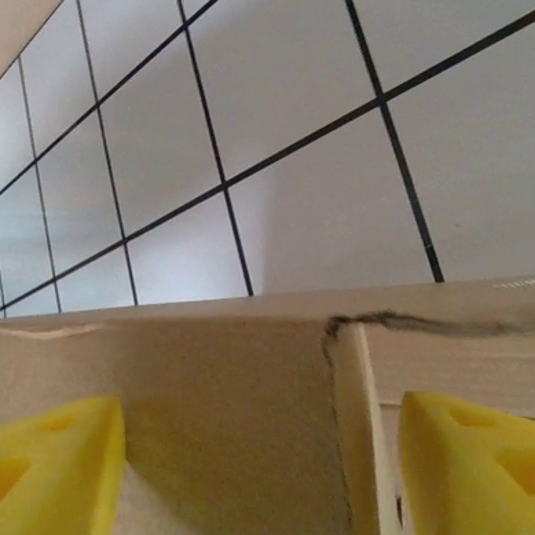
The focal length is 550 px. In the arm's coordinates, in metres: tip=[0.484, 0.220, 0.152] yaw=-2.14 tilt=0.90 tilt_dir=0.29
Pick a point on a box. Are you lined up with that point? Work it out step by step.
Box: pixel (263, 402)
Spot straight below the gripper: (260, 423)
Error right in the picture ≈ 0.013 m
Error up in the picture ≈ 0.009 m
Picture right, in the arm's axes = (cos(yaw), sin(yaw)) = (cos(-2.14), sin(-2.14)) = (-0.539, -0.842)
Picture up, in the arm's axes = (-sin(yaw), cos(yaw)) = (0.842, -0.539)
Move = error right * picture right + error up * picture up = 0.013 * (-0.539, -0.842) + 0.009 * (0.842, -0.539) = (0.001, -0.016) m
Goal = tip + move = (0.484, 0.220) + (0.001, -0.016) = (0.485, 0.204) m
Distance to move = sqrt(0.001^2 + (-0.016)^2) = 0.016 m
Lined up (within 0.02 m)? 0.016 < 0.02, so yes
